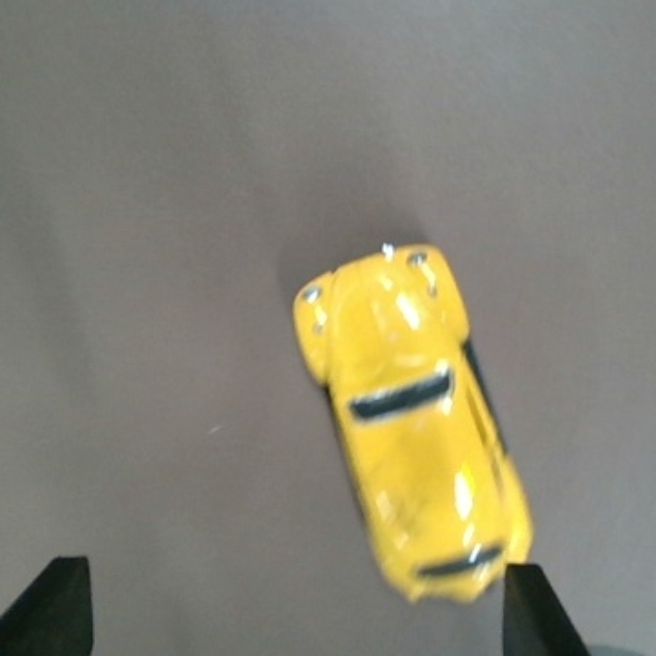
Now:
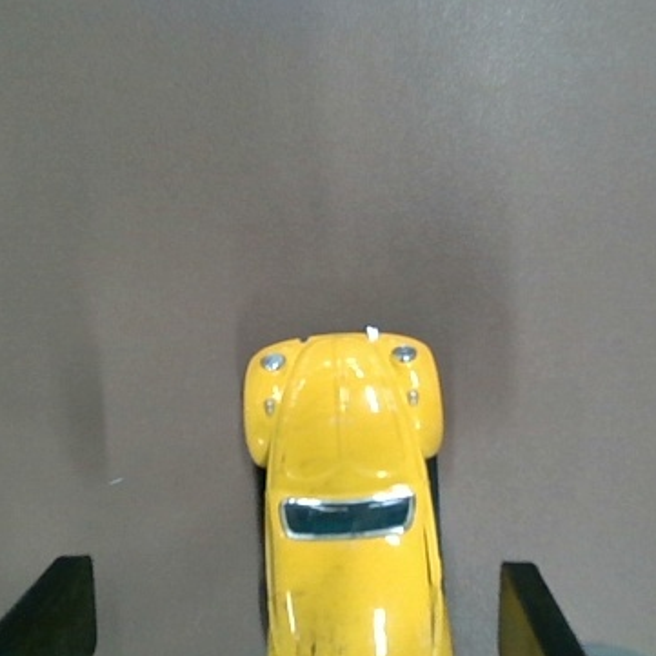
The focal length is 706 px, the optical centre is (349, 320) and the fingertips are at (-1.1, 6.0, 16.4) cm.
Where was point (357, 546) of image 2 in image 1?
[414, 418]
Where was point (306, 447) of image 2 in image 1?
[356, 353]
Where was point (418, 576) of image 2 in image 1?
[471, 432]
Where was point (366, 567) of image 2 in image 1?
[426, 433]
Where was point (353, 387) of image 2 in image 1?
[382, 298]
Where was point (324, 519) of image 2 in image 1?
[383, 406]
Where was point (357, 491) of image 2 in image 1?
[405, 377]
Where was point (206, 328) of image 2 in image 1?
[252, 283]
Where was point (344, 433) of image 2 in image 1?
[384, 334]
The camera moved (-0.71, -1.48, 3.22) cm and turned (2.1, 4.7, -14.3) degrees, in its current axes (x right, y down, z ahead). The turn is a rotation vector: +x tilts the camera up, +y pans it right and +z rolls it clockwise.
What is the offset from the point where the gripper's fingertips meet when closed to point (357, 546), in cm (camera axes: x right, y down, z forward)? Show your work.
In image 1: (414, 418)
Lens distortion: small
With the camera's turn undone = (414, 418) rotated by (-2.1, -4.7, 14.3) degrees = (327, 450)
Shift in y = 450 − 546 = -96 px
Pixels from centre = 450 − 320 = 130 px
Depth = (focal length × move down − pixels from centre × move ahead) / shift = (706 × (-1.48) − 130 × 3.22) / (-96) = (-1044.88 − 418.6) / (-96) = -1463.48 / (-96) = 15.2 cm
Right of the camera = (x − centre x) × depth / focal length = (357 − 349) × 15.2 / 706 = 0.2 cm
Down from the camera = (y − centre y) × depth / focal length = (546 − 320) × 15.2 / 706 = 4.9 cm
Offset = (right, down, depth) − fingertips = (0.2, 4.9, 15.2) − (-1.1, 6.0, 16.4) = (1.3, -1.1, -1.2) cm
Between the fingers? maybe
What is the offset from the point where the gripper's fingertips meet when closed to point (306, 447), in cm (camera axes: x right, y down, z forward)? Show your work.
In image 1: (356, 353)
Lens distortion: small
With the camera's turn undone = (356, 353) rotated by (-2.1, -4.7, 14.3) degrees = (287, 372)
Shift in y = 372 − 447 = -75 px
Pixels from centre = 372 − 320 = 52 px
Depth = (focal length × move down − pixels from centre × move ahead) / shift = (706 × (-1.48) − 52 × 3.22) / (-75) = (-1044.88 − 167.44) / (-75) = -1212.32 / (-75) = 16.2 cm
Right of the camera = (x − centre x) × depth / focal length = (306 − 349) × 16.2 / 706 = -1.0 cm
Down from the camera = (y − centre y) × depth / focal length = (447 − 320) × 16.2 / 706 = 2.9 cm
Offset = (right, down, depth) − fingertips = (-1.0, 2.9, 16.2) − (-1.1, 6.0, 16.4) = (0.1, -3.1, -0.2) cm
Between the fingers? no
